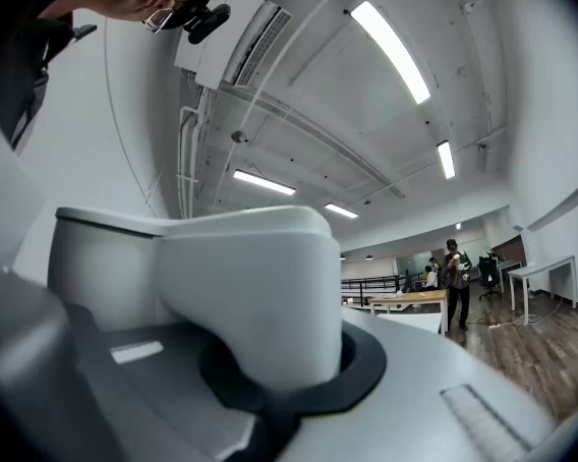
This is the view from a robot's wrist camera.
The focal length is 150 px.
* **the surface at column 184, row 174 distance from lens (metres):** 2.13
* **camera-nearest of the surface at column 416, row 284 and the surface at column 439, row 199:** surface at column 439, row 199
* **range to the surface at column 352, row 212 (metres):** 3.75
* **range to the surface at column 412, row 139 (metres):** 1.97
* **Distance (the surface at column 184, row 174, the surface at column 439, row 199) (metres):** 5.54
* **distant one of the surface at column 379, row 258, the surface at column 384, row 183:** surface at column 379, row 258
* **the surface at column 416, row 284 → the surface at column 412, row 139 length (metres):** 4.59
